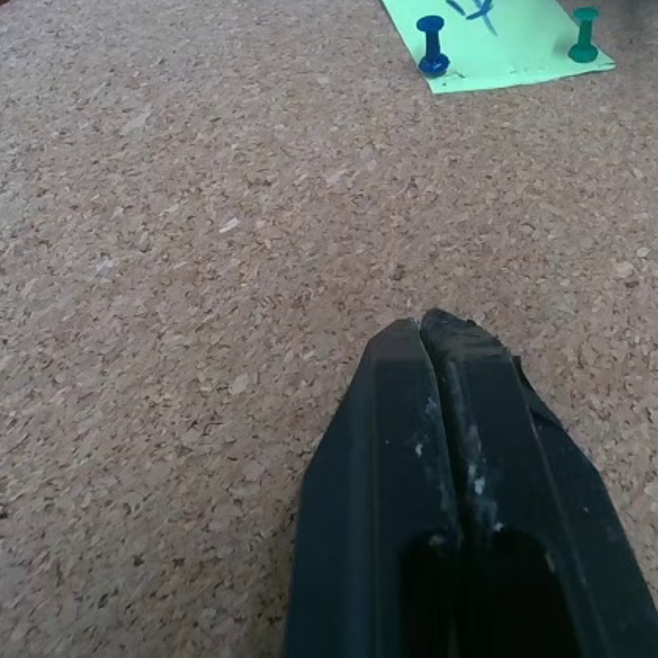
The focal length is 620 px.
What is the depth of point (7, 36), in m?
0.163
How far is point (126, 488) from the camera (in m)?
0.090
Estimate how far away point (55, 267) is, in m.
0.115
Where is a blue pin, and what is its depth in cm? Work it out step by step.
Position in the image: (430, 46)
Edges: (432, 16), (434, 77)
Apparent size = sqrt((434 - 432)**2 + (77 - 16)**2) = 61 px
True size ~ 1.5 cm
Distance = focal length * true size / apparent size = 620 * 1.5 / 61 = 15.2 cm
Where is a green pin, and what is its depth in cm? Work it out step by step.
Position in the image: (585, 33)
Edges: (583, 7), (583, 63)
Apparent size = 63 - 7 = 56 px
True size ~ 1.4 cm
Distance = focal length * true size / apparent size = 620 * 1.4 / 56 = 15.5 cm
